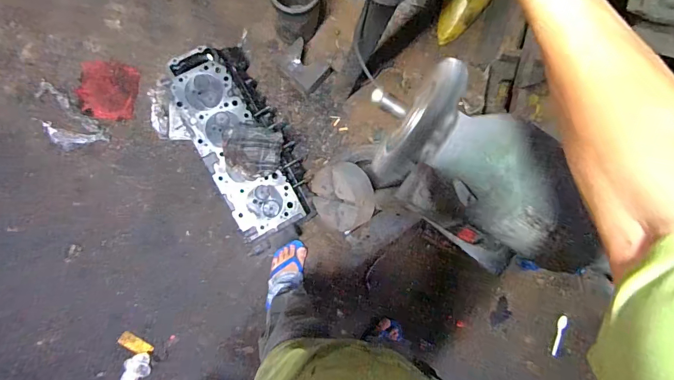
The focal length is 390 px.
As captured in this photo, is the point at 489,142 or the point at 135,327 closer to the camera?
the point at 489,142

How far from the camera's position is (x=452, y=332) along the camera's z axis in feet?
4.811

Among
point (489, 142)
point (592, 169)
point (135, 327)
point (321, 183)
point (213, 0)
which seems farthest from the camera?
point (213, 0)

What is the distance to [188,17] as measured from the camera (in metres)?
1.399

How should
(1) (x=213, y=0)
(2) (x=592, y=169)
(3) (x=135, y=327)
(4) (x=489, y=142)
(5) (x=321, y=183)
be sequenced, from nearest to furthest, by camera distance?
1. (2) (x=592, y=169)
2. (4) (x=489, y=142)
3. (5) (x=321, y=183)
4. (3) (x=135, y=327)
5. (1) (x=213, y=0)

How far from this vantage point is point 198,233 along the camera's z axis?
1.333 meters

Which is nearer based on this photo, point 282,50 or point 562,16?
point 562,16

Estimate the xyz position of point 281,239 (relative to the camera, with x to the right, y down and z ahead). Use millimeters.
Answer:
(-182, 161, 1259)

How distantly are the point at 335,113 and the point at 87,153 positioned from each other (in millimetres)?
871

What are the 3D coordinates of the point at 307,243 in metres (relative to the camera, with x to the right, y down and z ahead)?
(-0.108, 0.192, 1.375)

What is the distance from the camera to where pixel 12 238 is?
125.2 centimetres

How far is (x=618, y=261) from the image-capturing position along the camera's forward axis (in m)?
0.264

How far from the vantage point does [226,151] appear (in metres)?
1.170

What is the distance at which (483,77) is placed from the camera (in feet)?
4.751

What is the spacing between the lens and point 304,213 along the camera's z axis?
1229 millimetres

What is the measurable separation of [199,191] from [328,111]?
53.2 centimetres

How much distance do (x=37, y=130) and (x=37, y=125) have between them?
0.017 m

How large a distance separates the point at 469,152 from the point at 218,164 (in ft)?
2.924

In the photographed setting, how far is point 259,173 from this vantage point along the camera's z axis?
46.65 inches

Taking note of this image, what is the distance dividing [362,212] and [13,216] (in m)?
1.193

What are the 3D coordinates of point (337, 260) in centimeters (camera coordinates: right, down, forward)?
(0.0, 25.4, 139.3)

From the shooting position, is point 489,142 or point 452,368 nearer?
point 489,142

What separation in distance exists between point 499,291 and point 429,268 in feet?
0.945
